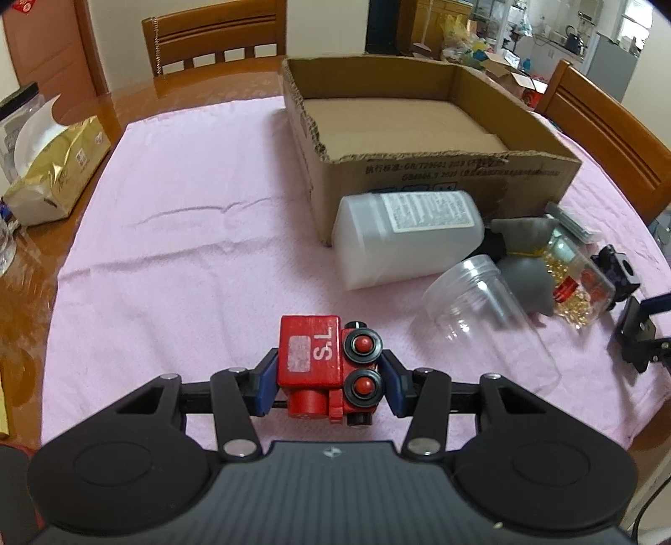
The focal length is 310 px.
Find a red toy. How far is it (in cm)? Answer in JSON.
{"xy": [327, 375], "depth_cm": 12.4}
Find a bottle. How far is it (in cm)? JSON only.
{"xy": [388, 237], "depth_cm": 15.9}
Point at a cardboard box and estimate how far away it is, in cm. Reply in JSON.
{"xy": [373, 123], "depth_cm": 31.6}
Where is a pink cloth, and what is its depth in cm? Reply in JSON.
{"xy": [196, 245], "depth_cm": 22.4}
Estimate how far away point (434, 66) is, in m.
0.338
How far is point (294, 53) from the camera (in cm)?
163.2
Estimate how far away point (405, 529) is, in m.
0.038
